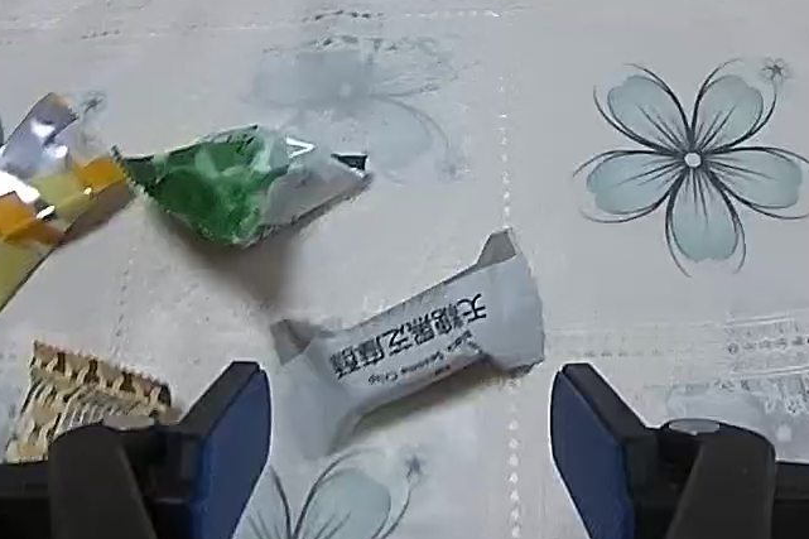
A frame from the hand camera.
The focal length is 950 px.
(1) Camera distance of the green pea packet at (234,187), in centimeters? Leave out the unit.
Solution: 28.9
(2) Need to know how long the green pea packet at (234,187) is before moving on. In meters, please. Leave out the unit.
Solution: 0.069
